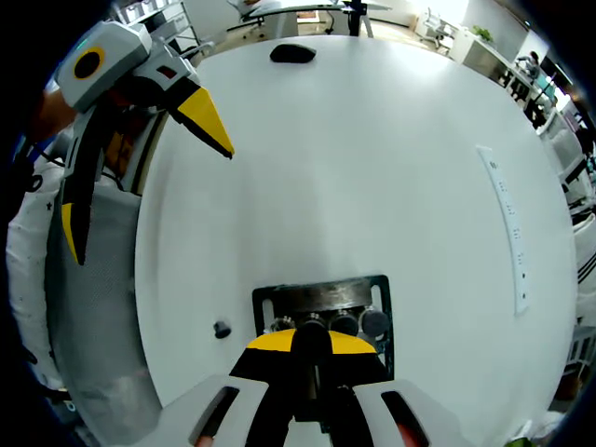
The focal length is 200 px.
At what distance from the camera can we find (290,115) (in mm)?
242

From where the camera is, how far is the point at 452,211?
20.2 cm

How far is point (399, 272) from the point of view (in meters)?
0.19

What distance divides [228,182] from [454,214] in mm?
288

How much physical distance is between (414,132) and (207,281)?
0.34 metres

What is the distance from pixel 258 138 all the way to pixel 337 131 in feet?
0.35

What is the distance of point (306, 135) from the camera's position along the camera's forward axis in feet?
0.76

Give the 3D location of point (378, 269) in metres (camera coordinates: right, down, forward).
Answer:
(0.073, 0.032, 0.192)

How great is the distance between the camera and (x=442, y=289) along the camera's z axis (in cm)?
18.3

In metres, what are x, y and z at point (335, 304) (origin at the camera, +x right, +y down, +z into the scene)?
(0.022, 0.051, 0.144)

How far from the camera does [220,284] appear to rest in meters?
0.20

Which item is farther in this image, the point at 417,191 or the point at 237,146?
the point at 237,146

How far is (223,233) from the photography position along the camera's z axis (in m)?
0.21

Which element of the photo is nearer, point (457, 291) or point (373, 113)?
point (457, 291)

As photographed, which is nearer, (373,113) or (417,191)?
(417,191)

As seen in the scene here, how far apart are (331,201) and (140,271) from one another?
0.907 feet

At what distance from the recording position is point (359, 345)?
0.281 ft

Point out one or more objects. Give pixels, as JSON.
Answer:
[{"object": "dark stopper", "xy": [312, 338]}]
